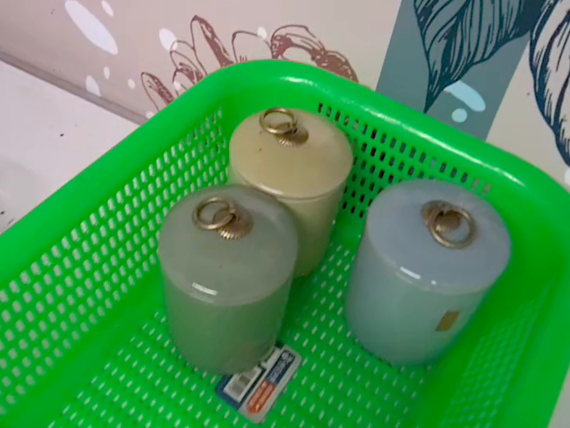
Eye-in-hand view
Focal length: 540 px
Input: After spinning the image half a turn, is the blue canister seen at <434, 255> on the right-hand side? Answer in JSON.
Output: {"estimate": "no"}
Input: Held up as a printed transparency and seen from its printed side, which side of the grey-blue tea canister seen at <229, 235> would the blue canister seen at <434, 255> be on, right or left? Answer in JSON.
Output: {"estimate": "right"}
